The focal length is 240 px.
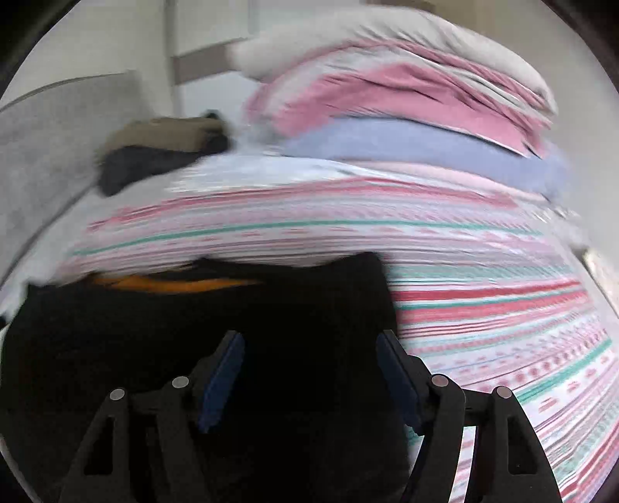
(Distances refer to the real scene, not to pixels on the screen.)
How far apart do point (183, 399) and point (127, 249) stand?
1.651 feet

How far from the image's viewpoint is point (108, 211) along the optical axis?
54.0 centimetres

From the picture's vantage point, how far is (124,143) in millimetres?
621

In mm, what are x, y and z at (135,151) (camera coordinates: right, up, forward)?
(-632, 417, 627)

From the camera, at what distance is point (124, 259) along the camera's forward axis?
0.39 meters

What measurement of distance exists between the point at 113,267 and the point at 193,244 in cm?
19.3

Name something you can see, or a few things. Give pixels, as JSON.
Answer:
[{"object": "striped blanket", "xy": [484, 290]}, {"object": "orange strip", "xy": [174, 284]}]

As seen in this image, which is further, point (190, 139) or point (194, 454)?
point (190, 139)

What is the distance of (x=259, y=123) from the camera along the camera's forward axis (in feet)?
1.97

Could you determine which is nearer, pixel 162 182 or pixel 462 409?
pixel 462 409

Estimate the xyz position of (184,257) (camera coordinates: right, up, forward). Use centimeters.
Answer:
(-22.8, 1.3, 40.0)

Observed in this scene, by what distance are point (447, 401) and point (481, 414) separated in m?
0.02

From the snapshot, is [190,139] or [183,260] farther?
[190,139]

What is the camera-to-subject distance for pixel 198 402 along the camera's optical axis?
2.59 inches

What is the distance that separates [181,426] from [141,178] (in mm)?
896

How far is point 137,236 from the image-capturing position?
446 millimetres

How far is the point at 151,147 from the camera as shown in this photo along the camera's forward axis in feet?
2.15

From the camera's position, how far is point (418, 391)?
7.1 cm
